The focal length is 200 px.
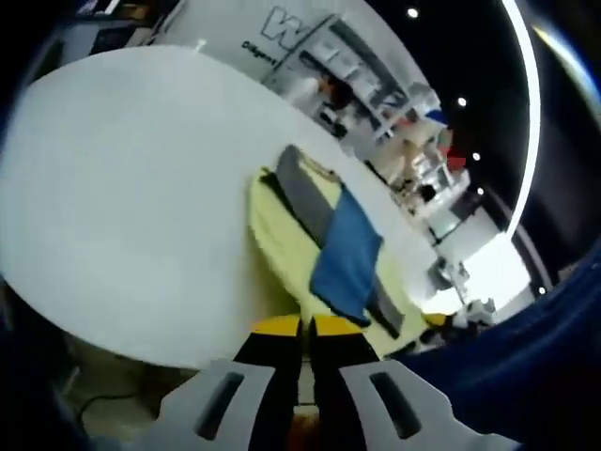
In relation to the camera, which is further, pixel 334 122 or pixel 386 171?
pixel 334 122

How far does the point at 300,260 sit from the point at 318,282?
0.031 meters

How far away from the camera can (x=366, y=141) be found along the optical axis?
2.350 metres

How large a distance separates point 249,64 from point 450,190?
5.145 metres

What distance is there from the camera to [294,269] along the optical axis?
19.8 centimetres

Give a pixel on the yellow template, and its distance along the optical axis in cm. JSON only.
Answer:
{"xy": [281, 246], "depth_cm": 21.0}

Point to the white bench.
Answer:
(122, 188)

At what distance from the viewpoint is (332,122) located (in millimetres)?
2438

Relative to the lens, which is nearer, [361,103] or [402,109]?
[402,109]

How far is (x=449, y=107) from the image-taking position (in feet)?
8.505

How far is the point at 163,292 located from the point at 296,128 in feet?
2.218

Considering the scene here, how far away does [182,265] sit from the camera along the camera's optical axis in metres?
0.128

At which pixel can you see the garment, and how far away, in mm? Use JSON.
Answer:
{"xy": [345, 258], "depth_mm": 278}

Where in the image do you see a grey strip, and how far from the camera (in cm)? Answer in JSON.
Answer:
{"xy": [302, 191], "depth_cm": 33.0}

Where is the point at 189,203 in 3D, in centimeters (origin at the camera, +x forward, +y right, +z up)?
(16.4, -10.9, 2.1)

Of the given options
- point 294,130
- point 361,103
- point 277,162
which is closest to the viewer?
point 277,162

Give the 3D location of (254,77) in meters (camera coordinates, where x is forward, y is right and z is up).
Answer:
(2.036, -0.662, 1.950)

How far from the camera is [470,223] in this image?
4.424 m

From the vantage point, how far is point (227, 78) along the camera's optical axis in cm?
54.6

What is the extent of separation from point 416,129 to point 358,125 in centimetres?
183.3

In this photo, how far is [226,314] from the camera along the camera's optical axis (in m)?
0.130
